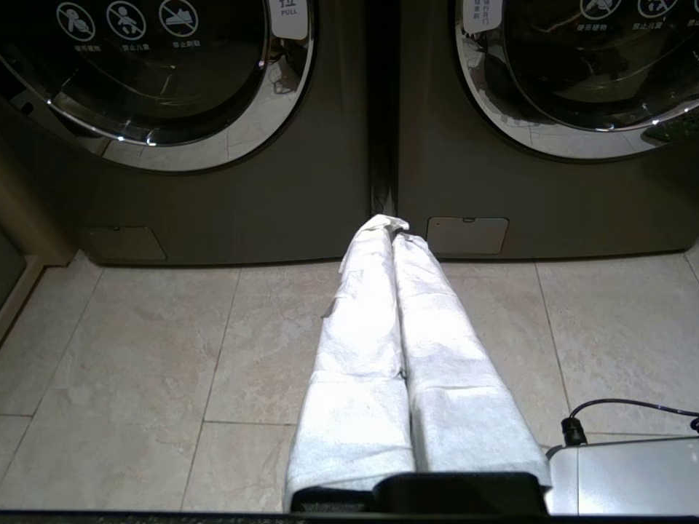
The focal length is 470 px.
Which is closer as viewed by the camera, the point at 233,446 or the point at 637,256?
the point at 233,446

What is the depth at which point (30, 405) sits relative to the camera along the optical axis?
3.160ft

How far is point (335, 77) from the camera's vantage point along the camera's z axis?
0.76 meters

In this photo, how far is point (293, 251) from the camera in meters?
1.10

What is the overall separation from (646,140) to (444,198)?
364mm

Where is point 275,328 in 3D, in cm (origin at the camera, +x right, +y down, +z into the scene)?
(-16.4, 14.4, 103.5)

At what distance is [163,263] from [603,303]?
1006 millimetres

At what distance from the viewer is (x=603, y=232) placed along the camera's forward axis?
1.02 m

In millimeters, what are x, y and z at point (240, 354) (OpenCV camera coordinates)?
(-234, 196, 1004)

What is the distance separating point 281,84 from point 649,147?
2.136 ft

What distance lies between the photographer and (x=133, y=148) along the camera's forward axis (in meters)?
0.84

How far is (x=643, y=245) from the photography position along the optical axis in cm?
106.2

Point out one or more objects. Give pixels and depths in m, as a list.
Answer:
- tiled floor (121, 350): 1.035 m

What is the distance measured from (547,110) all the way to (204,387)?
82.0 cm

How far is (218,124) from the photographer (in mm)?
821

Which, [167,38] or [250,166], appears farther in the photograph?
[250,166]

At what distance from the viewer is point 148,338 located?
1.05m

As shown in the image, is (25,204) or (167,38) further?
(25,204)
